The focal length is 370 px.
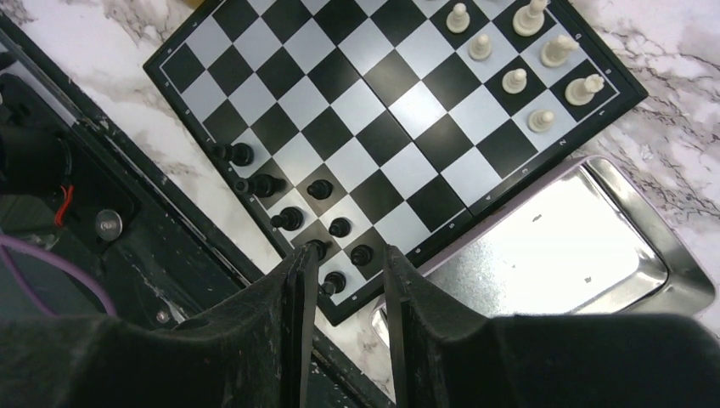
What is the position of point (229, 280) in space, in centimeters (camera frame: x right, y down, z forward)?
(-12.0, 6.7, 33.3)

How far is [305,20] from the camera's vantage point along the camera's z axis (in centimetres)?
28.8

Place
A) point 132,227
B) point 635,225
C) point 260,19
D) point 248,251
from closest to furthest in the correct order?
point 635,225 < point 260,19 < point 248,251 < point 132,227

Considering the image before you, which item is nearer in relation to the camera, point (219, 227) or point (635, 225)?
point (635, 225)

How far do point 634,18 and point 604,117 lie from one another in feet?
0.25

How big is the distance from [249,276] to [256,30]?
0.684 ft

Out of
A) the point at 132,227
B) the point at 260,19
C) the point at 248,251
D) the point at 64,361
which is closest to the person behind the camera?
the point at 64,361

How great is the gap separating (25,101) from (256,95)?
0.25 m

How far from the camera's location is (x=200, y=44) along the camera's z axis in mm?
307

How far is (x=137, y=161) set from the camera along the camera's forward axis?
1.140 feet

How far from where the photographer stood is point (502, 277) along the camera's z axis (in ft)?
0.92

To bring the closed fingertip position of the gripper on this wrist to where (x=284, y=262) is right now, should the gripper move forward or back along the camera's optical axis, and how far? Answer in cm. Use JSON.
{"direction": "back", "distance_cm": 2.6}

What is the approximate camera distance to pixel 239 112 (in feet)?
0.99

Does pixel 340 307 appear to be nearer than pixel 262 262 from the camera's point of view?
Yes

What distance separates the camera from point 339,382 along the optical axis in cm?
31.9

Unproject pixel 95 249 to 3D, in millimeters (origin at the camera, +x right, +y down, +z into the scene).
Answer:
(-258, 42, 353)

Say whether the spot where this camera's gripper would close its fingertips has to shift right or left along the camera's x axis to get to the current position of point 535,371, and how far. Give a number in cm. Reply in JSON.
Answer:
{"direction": "right", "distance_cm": 2.0}

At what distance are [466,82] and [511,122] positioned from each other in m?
0.04

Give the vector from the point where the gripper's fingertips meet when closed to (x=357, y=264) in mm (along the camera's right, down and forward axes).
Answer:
(2, 26, 138)

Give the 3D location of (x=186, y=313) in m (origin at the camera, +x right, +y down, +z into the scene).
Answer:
(-0.163, 0.099, 0.340)

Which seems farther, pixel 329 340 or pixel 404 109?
pixel 329 340

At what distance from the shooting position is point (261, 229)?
1.059ft

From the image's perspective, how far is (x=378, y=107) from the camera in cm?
28.0

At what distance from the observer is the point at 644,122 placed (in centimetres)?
26.1

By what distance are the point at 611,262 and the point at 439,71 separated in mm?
188

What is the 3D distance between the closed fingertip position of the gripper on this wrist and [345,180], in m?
0.14

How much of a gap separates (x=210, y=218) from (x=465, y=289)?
0.752 feet
